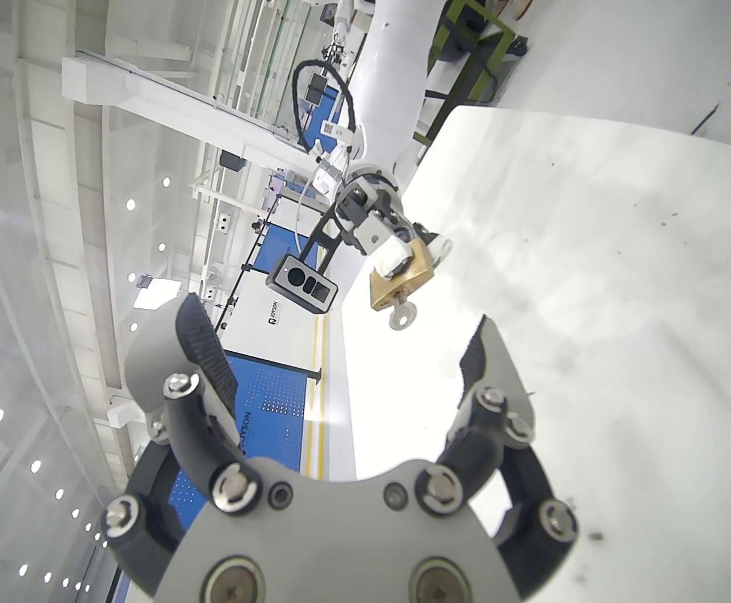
Depth reading at the point at 257,450?
Its depth is about 80.0in.

What's the distance from my viewpoint to the point at 417,353?
About 17.0in.

Does the brass padlock near 400,279 appear deeper in the image than the point at 511,351?
No

What's the depth to the point at 486,133?
I'd estimate 17.3in.

